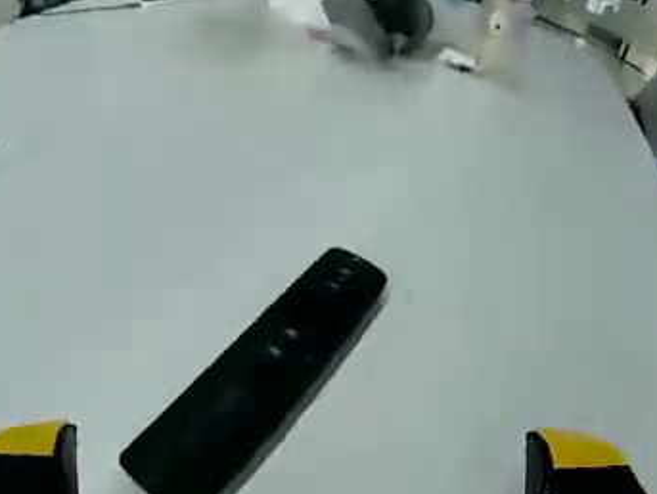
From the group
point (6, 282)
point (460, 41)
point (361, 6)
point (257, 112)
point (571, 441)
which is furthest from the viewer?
point (460, 41)

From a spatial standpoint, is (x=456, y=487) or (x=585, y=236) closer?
(x=456, y=487)

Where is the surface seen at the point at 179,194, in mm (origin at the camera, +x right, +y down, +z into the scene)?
(-97, -34, 249)

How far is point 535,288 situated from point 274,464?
189 millimetres

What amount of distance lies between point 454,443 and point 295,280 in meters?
0.111

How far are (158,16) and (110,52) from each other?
0.190 meters

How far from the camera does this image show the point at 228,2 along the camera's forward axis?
64.6 cm

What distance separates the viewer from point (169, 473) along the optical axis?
12.5 cm

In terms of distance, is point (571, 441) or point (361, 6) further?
point (361, 6)

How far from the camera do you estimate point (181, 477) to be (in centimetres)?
12.5

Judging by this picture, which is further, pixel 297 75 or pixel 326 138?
pixel 297 75

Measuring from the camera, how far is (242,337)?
0.173 metres

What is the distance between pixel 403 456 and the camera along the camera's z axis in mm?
156

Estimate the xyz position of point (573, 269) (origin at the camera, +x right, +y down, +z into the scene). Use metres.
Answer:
(0.178, 0.018, 0.256)

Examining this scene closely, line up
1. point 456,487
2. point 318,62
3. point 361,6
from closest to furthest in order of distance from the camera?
point 456,487 < point 361,6 < point 318,62

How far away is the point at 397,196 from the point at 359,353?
5.10 inches

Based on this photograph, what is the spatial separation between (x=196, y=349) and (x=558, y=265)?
241 millimetres

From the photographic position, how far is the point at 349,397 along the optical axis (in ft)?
0.566

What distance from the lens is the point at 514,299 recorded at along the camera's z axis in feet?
0.748

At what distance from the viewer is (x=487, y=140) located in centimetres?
36.9

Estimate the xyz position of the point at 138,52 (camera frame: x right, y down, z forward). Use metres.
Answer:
(-0.235, -0.242, 0.424)

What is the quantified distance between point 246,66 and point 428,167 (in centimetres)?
24.1

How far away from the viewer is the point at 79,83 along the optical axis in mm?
352
